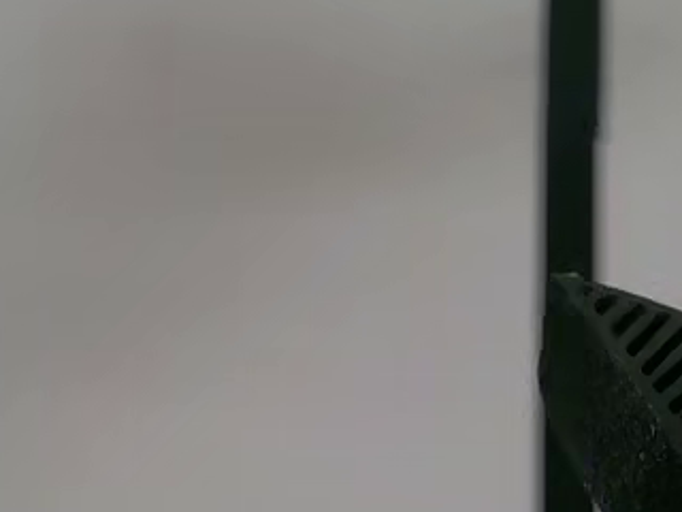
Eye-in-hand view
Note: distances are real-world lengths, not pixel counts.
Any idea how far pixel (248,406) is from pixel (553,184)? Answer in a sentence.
My estimate is 13.2 cm.
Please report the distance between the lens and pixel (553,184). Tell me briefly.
Around 28.4 cm.
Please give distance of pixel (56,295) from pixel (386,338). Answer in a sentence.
My estimate is 13.7 cm.
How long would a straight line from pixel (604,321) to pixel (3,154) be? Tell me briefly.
30.8 cm
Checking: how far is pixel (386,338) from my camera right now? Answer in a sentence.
I'd say 29.2 cm.
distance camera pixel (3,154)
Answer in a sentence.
It's about 35.2 cm away.
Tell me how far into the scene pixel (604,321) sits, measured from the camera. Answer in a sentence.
Its depth is about 10.3 cm.
